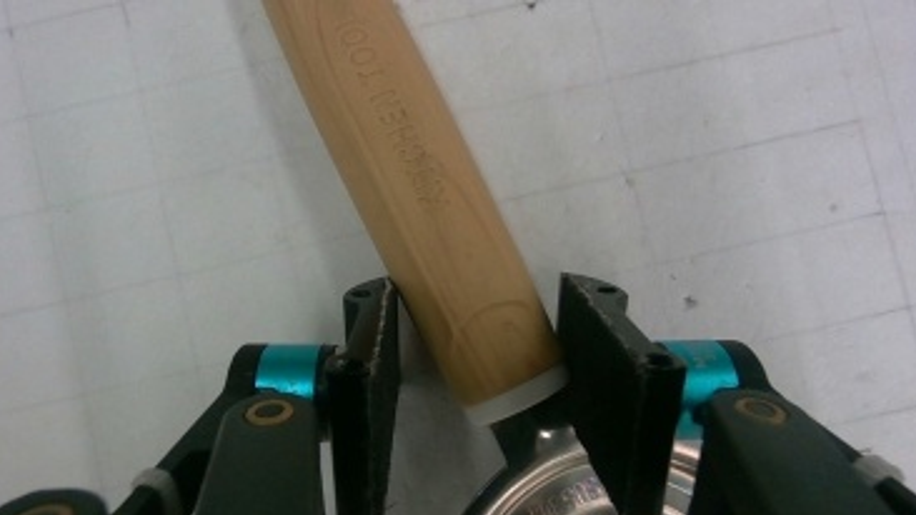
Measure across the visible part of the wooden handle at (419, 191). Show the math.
True size ≈ 2.1 cm
Opposite edges: (363, 220), (473, 165)
Apparent size = √((473 - 363)² + (220 - 165)²) = 123 px
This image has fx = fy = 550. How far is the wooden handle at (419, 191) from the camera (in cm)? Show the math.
Depth = focal length × true size / apparent size = 550 × 2.1 / 123 = 9.4 cm
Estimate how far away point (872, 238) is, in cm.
10.6
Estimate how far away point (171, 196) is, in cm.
10.9
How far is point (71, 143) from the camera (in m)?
0.110
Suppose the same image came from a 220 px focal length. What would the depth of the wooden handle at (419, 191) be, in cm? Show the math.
Depth = focal length × true size / apparent size = 220 × 2.1 / 123 = 3.8 cm
